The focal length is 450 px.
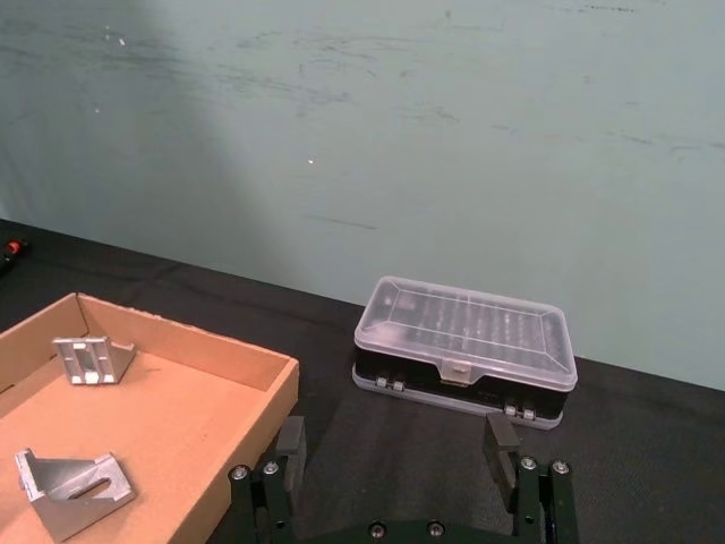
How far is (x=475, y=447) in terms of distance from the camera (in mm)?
308

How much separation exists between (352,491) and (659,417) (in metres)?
0.242

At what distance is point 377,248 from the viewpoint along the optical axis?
28.45 inches

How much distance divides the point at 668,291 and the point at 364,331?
19.61 inches

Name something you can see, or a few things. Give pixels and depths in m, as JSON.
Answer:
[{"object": "angle irons", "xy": [94, 358], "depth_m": 0.318}]

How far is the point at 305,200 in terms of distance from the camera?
72.2 centimetres

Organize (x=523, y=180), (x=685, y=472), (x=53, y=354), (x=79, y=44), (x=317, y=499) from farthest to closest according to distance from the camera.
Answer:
(x=79, y=44), (x=523, y=180), (x=53, y=354), (x=685, y=472), (x=317, y=499)

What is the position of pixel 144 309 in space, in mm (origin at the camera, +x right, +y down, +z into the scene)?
(-203, 35, 414)

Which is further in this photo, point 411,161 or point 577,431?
point 411,161

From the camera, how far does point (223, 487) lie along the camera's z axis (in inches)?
9.67

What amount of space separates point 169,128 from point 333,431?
2.069 ft

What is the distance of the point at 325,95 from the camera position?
62.7 cm

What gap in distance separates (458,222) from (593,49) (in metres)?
0.266

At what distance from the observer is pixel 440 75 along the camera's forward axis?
0.565 m

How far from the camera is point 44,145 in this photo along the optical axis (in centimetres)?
85.4

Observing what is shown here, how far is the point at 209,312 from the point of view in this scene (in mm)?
417

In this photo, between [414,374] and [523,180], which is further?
[523,180]

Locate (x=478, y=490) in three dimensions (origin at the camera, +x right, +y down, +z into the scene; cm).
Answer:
(7.4, 13.8, 28.1)
